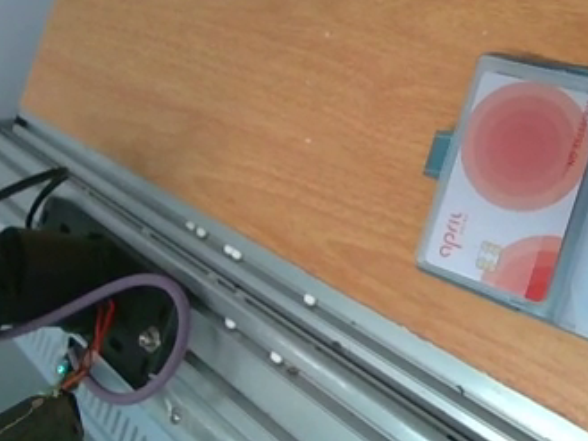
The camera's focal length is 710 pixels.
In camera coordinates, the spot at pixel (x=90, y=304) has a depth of 0.468 m.
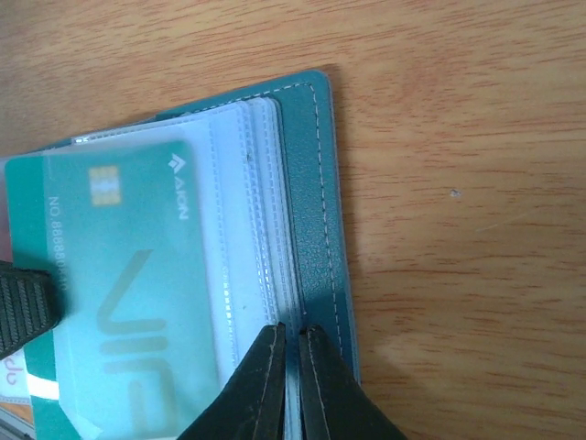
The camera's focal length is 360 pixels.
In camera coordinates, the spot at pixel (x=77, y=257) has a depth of 0.105 m.
